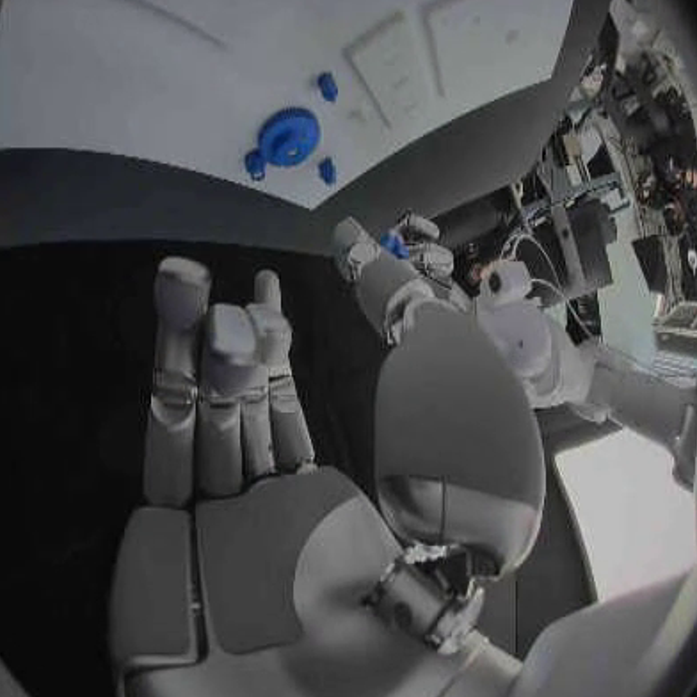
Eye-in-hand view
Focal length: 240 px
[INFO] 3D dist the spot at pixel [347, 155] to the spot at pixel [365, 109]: 7.0 centimeters
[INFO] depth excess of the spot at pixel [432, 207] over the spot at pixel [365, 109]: 40.0 centimeters
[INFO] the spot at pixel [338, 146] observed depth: 23.8 centimeters
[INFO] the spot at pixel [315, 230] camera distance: 47.9 centimeters
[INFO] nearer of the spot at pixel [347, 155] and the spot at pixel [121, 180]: the spot at pixel [121, 180]
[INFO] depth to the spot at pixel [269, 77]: 12.6 centimeters
